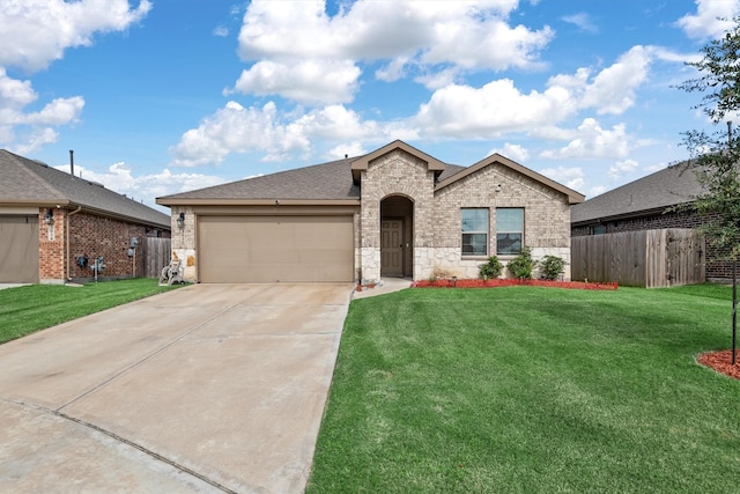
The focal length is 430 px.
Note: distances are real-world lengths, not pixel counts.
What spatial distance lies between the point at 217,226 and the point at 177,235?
53.9 inches

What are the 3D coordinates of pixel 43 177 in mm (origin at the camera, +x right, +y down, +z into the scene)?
(-12663, -2689, 16688)

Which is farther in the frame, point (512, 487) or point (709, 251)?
point (709, 251)

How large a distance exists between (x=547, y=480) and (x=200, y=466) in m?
2.52

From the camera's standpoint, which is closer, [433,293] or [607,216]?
[433,293]

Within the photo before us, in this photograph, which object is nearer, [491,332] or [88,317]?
[491,332]

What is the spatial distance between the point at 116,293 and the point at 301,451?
11.4 meters

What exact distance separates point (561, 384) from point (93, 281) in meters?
17.1

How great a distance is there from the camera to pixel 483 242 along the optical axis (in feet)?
47.6

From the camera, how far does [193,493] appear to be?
293 cm

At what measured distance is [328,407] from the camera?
426 centimetres

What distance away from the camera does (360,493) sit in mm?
2848

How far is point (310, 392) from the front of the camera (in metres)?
4.73

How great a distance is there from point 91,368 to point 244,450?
351 cm

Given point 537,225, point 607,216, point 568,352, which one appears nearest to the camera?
point 568,352

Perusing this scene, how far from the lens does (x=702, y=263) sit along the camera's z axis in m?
14.5

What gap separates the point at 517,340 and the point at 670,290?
9.64 meters

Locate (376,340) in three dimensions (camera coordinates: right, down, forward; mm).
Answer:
(99, 1453, 6680)

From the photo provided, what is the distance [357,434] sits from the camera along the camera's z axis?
143 inches

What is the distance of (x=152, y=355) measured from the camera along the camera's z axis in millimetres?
6273

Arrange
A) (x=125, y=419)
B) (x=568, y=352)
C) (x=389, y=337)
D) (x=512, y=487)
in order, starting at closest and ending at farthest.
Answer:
(x=512, y=487) < (x=125, y=419) < (x=568, y=352) < (x=389, y=337)

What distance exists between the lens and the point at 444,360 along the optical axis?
560cm

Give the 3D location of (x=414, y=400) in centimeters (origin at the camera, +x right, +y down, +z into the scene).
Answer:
(45, 154, 432)
